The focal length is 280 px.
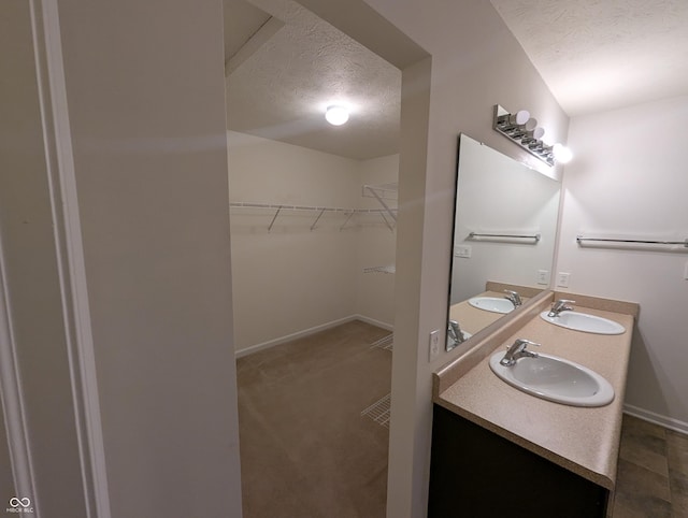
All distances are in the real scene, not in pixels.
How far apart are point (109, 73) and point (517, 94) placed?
1.74 meters

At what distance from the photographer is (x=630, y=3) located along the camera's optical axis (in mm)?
1096

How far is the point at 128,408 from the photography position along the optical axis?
16.1 inches

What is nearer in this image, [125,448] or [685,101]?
[125,448]

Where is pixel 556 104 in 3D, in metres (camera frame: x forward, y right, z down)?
(2.01, 1.55, -1.13)

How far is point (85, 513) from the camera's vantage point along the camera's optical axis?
35cm

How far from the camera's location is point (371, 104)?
2031mm

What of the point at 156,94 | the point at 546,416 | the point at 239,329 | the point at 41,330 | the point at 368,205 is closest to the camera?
the point at 41,330

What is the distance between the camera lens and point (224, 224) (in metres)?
0.49

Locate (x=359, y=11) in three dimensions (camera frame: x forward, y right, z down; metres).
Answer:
(0.73, 0.04, -0.65)

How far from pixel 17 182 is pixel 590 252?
10.1 ft

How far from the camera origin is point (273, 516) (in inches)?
55.9

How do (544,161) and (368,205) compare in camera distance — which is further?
(368,205)

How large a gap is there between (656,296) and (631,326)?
0.39 meters

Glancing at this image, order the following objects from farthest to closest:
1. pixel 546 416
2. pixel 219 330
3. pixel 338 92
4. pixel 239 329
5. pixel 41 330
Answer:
pixel 239 329
pixel 338 92
pixel 546 416
pixel 219 330
pixel 41 330

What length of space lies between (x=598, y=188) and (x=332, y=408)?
274cm

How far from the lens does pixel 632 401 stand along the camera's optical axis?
7.09 ft

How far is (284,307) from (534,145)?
9.23ft

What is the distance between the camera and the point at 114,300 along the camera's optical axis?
0.39 metres

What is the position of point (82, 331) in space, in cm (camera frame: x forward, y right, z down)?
(35, -33, 9)

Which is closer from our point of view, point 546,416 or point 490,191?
point 546,416

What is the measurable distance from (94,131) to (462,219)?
3.95 ft

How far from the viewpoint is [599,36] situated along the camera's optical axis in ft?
4.20
